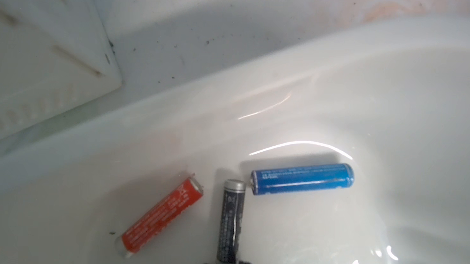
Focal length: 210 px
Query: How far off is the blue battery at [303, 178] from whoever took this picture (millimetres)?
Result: 89 millimeters
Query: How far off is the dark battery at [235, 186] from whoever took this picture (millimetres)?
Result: 91 millimeters
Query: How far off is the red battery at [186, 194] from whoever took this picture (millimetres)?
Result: 90 millimeters
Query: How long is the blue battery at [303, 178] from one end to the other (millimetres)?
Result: 43 millimeters
